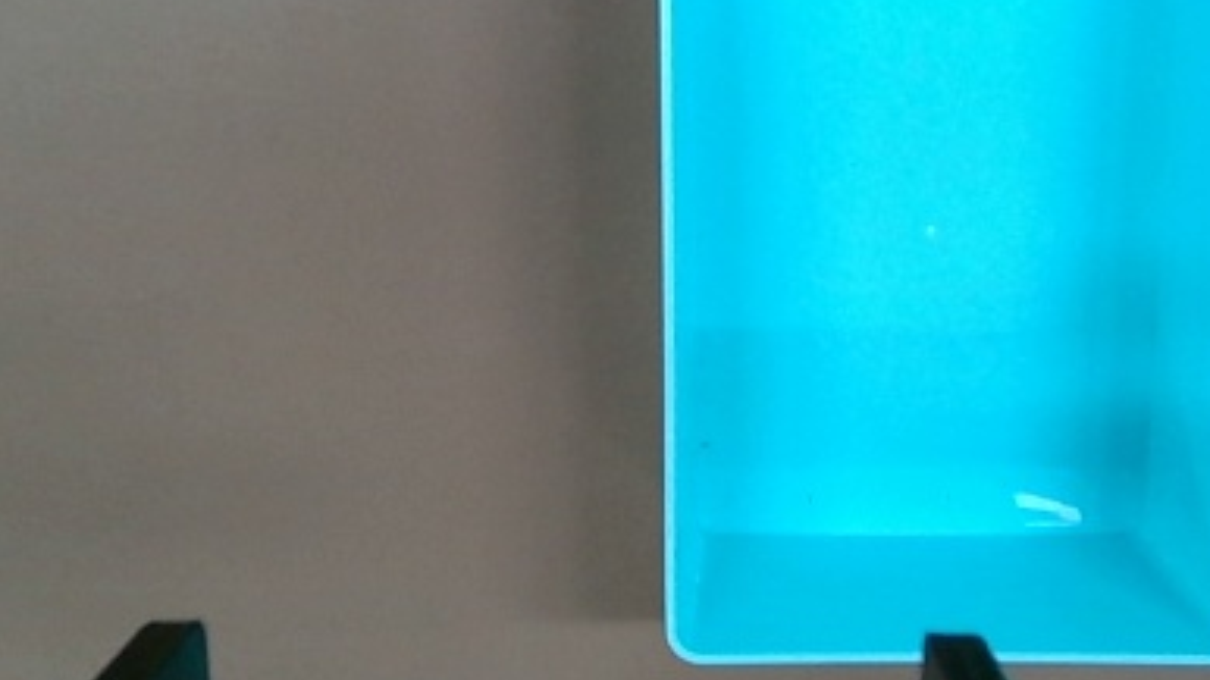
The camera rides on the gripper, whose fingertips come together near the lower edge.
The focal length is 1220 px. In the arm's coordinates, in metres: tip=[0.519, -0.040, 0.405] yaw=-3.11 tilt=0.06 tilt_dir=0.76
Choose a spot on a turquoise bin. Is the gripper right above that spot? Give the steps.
Turquoise bin: at (985, 95)
Going straight down, the gripper lands at: (654, 246)
Offset right in the picture ≈ 0.147 m
Offset up in the picture ≈ 0.050 m
Picture right, in the arm's axes = (cos(yaw), sin(yaw)) = (cos(-3.11), sin(-3.11)) = (-1.000, -0.032)
Picture up, in the arm's axes = (-sin(yaw), cos(yaw)) = (0.032, -1.000)
Move = offset right * picture right + offset up * picture up = 0.147 * (-1.000, -0.032) + 0.050 * (0.032, -1.000) = (-0.145, -0.055) m
Target = tip + move = (0.519, -0.040) + (-0.145, -0.055) = (0.374, -0.095) m
Distance to move = sqrt((-0.145)^2 + (-0.055)^2) = 0.155 m
Lined up (within 0.02 m)? 0.155 >= 0.02, so no
